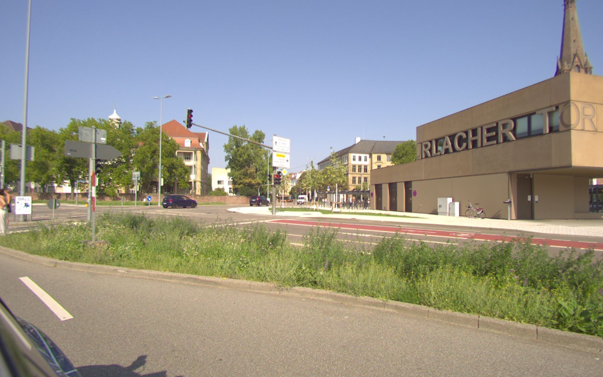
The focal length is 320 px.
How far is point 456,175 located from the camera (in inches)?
925

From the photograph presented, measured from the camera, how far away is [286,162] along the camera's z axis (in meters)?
25.6

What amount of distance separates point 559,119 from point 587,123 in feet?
4.02

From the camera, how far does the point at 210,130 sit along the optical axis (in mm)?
20036

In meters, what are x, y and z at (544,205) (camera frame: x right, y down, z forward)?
(15.01, 1.03, 19.84)

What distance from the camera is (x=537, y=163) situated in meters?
17.5

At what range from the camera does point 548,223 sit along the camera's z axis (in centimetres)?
1750

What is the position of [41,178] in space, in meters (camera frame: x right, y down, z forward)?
(-57.54, -2.14, 68.99)

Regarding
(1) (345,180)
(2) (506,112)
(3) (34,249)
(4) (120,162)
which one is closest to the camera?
(3) (34,249)

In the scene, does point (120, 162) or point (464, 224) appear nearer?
point (464, 224)

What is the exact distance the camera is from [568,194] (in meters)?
20.3

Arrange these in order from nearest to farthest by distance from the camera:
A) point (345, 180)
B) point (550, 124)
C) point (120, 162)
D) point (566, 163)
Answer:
1. point (566, 163)
2. point (550, 124)
3. point (345, 180)
4. point (120, 162)

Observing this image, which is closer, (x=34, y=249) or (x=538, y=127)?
(x=34, y=249)

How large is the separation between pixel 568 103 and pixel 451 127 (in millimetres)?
8268

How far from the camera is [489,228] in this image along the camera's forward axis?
49.9 ft

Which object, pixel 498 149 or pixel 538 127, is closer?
pixel 538 127

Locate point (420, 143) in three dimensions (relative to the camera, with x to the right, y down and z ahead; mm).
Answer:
(10401, -3845, 27784)

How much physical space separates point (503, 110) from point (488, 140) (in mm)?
2062

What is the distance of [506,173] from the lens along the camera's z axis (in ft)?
63.8

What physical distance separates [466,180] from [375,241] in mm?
15347

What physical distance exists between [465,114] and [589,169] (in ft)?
26.1

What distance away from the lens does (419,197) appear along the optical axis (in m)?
27.9

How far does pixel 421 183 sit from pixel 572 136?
40.4ft
